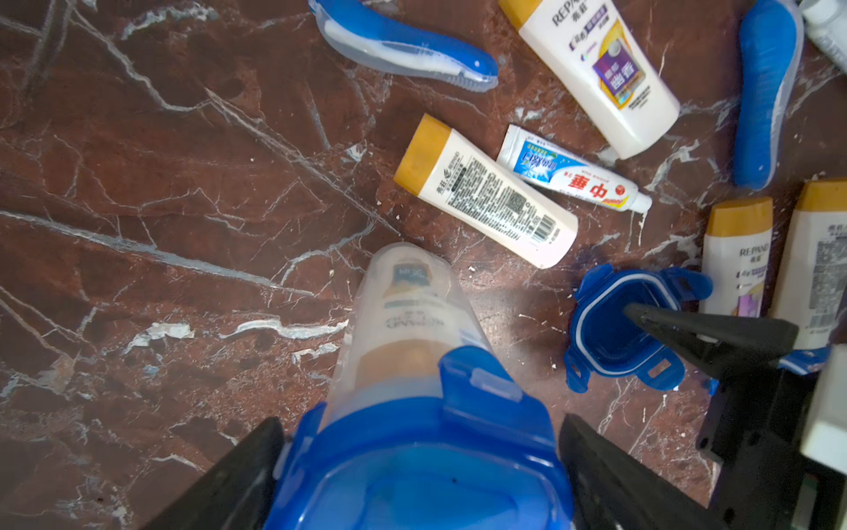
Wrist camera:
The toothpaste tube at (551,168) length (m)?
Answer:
0.105 m
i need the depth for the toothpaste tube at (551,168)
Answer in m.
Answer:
0.193 m
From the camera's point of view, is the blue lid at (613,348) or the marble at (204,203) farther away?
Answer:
the blue lid
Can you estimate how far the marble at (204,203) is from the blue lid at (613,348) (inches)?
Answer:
12.7 in
